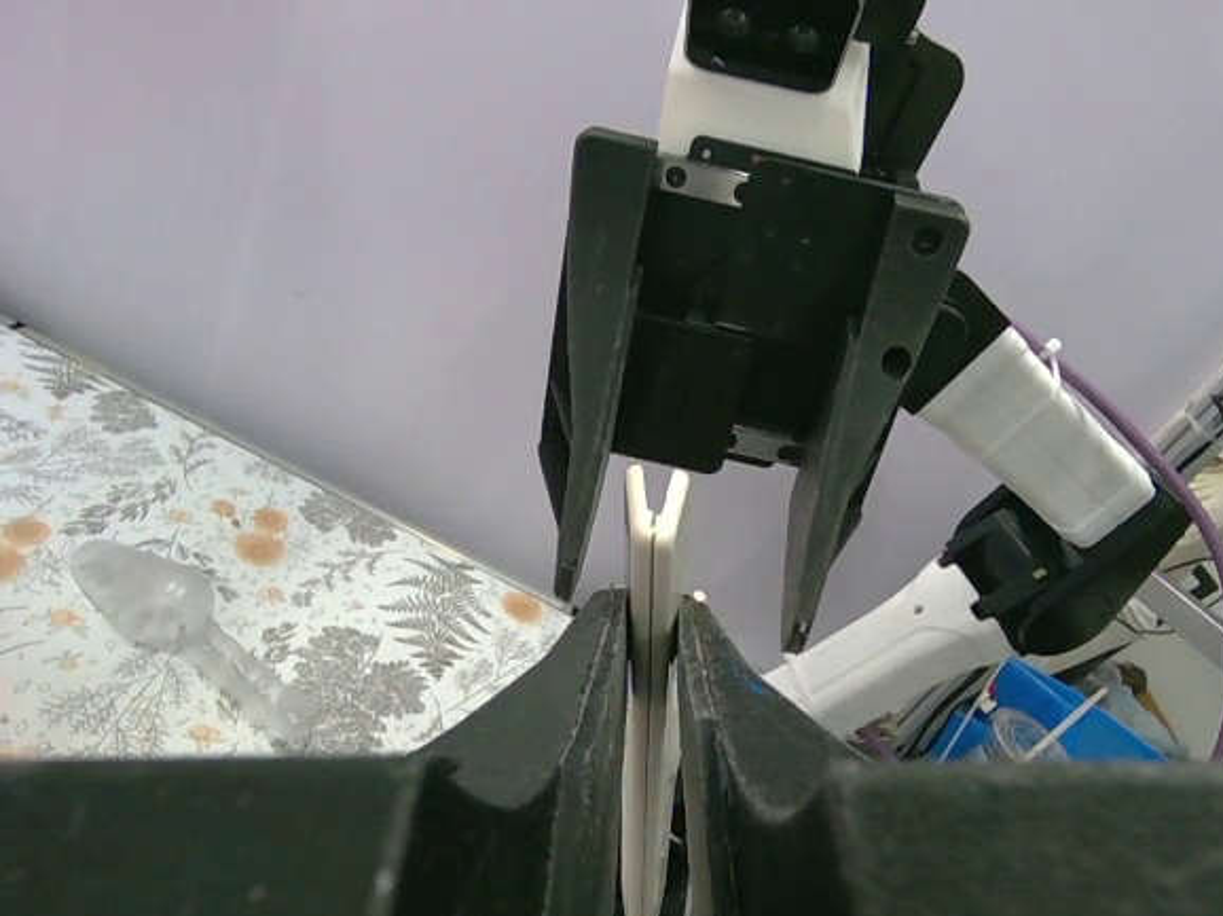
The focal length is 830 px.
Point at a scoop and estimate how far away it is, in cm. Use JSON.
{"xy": [157, 601], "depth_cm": 61.4}
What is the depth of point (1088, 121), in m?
0.615
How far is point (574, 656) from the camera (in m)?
0.110
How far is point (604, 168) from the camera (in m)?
0.217
